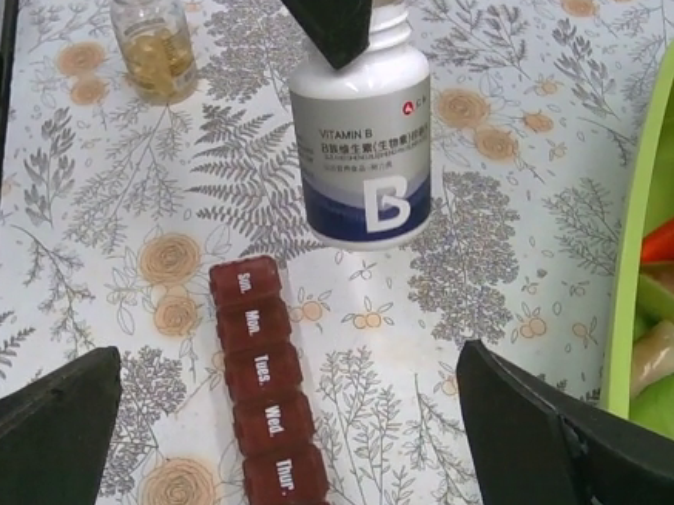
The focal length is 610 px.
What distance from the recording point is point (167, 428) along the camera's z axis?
1.055ft

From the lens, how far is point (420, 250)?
388 mm

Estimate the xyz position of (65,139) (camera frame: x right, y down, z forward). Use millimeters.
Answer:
(-199, -83, 435)

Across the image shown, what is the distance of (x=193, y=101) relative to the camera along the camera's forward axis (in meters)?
0.459

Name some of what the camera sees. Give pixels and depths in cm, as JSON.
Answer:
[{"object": "open white vitamin bottle", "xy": [364, 161], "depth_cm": 21.2}]

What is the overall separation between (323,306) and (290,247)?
4.7 centimetres

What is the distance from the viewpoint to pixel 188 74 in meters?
0.448

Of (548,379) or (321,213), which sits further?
(548,379)

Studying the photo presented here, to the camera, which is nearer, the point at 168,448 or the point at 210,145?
the point at 168,448

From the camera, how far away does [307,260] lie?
38.2 cm

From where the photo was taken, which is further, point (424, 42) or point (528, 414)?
point (424, 42)

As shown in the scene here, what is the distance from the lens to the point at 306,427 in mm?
302

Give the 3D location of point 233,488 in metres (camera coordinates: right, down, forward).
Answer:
(-0.054, 0.122, 0.306)

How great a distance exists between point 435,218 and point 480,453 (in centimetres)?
28.1

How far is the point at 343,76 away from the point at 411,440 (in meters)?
0.202

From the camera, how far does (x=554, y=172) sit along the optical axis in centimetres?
42.4

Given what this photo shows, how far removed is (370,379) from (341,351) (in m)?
0.023

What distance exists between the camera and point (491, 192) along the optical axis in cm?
41.4
